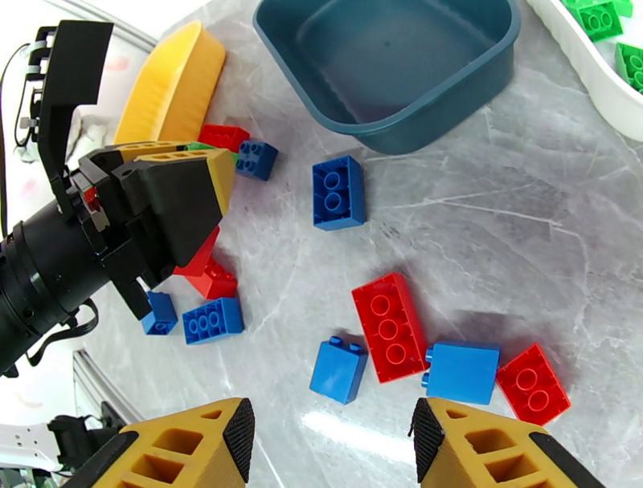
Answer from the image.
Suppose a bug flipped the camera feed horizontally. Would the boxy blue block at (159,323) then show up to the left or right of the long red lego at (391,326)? right
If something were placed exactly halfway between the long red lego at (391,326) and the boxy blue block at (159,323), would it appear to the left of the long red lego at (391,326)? yes
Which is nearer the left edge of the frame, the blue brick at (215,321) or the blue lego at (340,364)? the blue brick
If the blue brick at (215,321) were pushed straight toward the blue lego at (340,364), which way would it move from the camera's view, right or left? right
